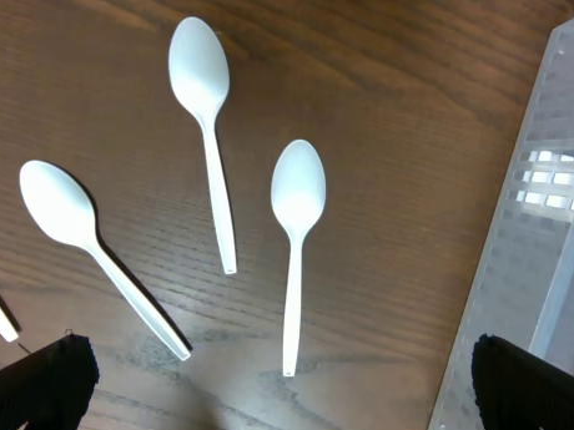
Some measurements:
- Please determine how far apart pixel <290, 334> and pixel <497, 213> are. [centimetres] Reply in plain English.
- Between pixel <290, 334> and pixel <497, 213>, the distance is 17.3 cm.
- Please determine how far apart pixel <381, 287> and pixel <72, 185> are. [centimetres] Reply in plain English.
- Between pixel <381, 287> and pixel <72, 185>, the distance is 22.3 cm.
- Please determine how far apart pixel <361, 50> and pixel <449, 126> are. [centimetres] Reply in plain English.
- Between pixel <361, 50> and pixel <449, 126>, the distance is 8.1 cm.
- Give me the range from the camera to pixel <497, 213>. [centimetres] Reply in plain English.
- Pixel <497, 213> sits 29.4 cm from the camera.
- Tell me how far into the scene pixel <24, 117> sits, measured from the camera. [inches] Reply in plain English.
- Along the camera's viewing axis, pixel <24, 117> is 10.0 in out.
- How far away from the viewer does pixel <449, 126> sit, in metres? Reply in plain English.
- The range from the camera to pixel <449, 126> is 0.285 m.
